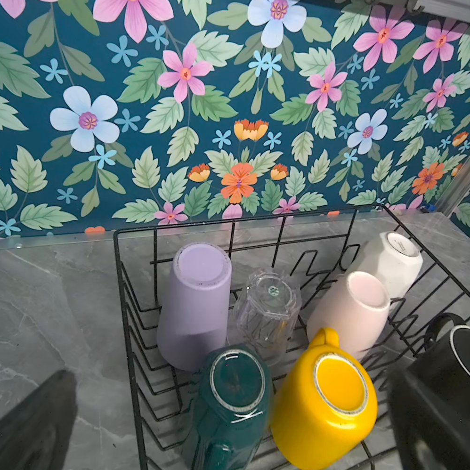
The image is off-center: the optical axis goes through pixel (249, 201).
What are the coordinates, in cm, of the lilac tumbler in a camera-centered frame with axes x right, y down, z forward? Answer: (-3.7, 9.0, 31.3)
